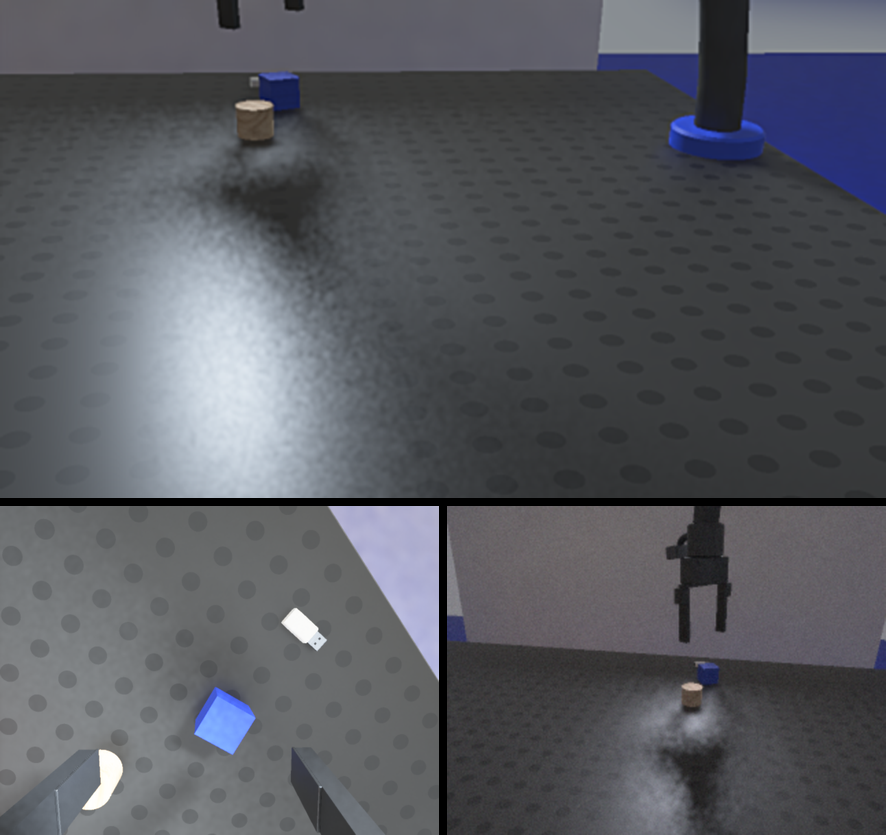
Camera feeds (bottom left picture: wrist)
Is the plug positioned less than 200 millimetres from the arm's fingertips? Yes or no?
Yes.
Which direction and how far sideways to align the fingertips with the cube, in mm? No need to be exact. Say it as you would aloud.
Sixteen millimetres right.
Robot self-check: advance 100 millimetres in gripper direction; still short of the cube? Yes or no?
No.
